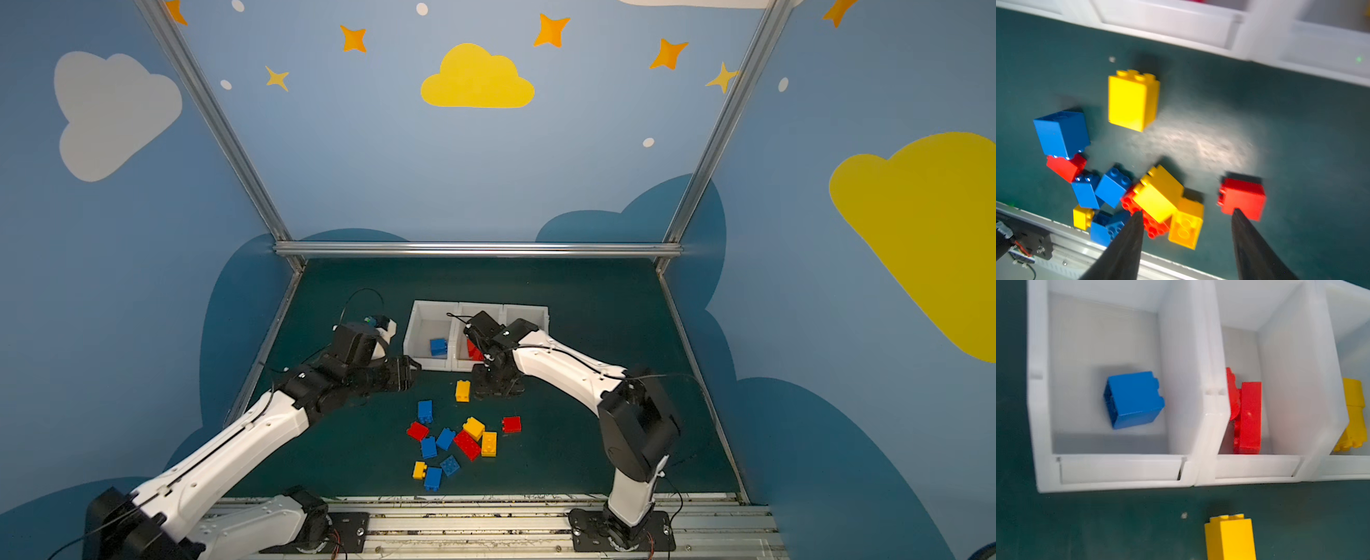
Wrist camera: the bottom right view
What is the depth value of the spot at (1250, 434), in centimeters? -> Around 27.2 cm
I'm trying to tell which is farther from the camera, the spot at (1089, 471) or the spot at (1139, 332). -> The spot at (1139, 332)
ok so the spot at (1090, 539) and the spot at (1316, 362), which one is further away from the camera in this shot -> The spot at (1316, 362)
